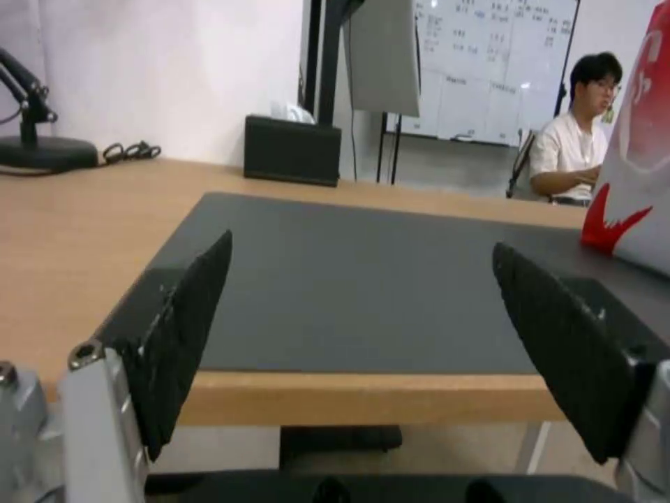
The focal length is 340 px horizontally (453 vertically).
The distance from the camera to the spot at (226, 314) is 28.0 centimetres.
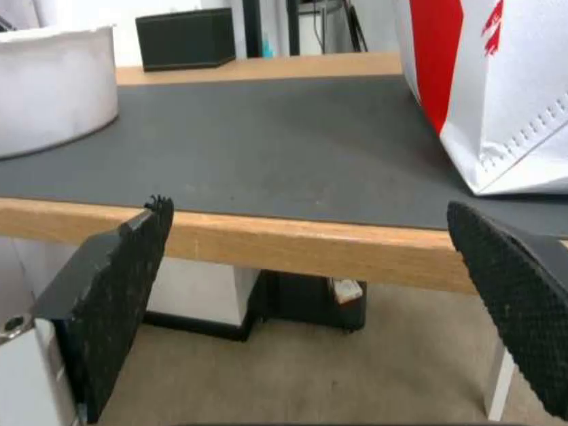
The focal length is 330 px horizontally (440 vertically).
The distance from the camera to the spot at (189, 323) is 129.6 centimetres.
